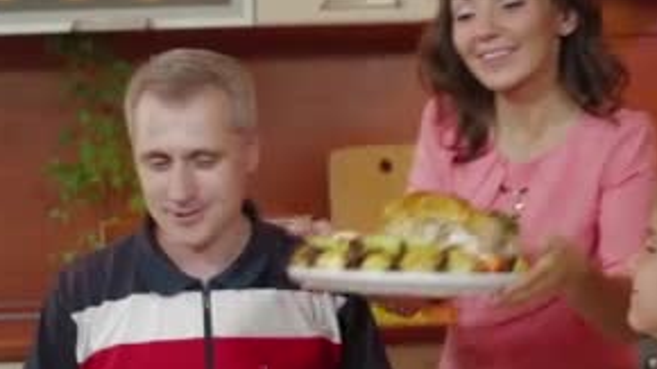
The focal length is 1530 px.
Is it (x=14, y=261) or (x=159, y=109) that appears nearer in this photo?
(x=159, y=109)

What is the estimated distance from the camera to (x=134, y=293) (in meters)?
1.85

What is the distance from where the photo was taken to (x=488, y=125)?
2041 mm

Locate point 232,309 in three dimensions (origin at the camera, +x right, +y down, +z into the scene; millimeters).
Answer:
(-117, 151, 1844)

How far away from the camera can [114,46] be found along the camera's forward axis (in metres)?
3.39

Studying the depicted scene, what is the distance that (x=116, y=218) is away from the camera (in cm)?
339

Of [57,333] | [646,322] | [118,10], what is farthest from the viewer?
[118,10]

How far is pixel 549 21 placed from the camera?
1947 mm

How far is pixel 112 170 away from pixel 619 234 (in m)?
1.64

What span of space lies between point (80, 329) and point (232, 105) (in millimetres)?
338

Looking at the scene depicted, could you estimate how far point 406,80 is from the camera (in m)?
3.46

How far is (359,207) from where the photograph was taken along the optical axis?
130 inches

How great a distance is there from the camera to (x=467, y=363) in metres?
1.97

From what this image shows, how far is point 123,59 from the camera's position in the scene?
340 centimetres

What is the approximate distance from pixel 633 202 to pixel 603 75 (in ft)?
0.66

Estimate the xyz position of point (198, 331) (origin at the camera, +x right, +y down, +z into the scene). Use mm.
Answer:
(-156, 176, 1825)

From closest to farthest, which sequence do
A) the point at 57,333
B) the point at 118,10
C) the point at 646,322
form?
the point at 646,322
the point at 57,333
the point at 118,10

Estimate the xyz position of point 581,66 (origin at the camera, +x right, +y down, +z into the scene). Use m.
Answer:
(0.33, -0.15, 2.00)

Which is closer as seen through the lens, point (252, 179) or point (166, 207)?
point (166, 207)

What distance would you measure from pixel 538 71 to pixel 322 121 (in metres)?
1.53

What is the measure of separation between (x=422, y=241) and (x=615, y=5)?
1.88 meters

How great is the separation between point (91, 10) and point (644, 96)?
126 cm

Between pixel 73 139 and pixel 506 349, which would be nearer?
pixel 506 349
